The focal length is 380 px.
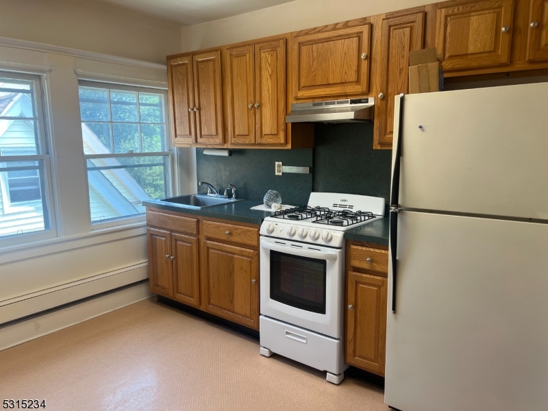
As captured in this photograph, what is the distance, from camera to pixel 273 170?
3.35 m

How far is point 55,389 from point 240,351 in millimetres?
1165

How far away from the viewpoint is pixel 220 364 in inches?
102

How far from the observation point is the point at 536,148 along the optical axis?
1562 millimetres

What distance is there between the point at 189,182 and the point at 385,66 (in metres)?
2.42

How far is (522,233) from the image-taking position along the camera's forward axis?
162 centimetres

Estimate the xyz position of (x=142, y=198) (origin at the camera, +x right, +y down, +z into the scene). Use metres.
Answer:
(-1.27, -0.06, 3.72)

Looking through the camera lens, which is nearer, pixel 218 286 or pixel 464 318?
pixel 464 318

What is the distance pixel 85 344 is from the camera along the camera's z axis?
2.86 meters

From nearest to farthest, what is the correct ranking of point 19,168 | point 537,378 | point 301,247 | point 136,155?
point 537,378
point 301,247
point 19,168
point 136,155

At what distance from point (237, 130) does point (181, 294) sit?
147 cm

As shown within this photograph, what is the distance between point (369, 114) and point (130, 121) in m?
2.24

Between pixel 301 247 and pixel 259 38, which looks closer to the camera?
pixel 301 247

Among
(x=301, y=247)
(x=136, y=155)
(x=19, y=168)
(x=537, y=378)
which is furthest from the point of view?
(x=136, y=155)

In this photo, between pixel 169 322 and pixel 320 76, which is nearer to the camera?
pixel 320 76

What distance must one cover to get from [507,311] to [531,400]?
40cm

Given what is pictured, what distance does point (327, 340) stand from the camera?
2.34 metres

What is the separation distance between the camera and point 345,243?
2260 mm

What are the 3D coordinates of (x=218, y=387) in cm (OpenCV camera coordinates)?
(-33, 110, 234)

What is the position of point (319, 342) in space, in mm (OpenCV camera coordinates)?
(282, 850, 2381)

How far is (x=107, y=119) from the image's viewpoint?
3.38m

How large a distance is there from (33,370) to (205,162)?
87.6 inches

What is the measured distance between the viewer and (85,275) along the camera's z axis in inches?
128
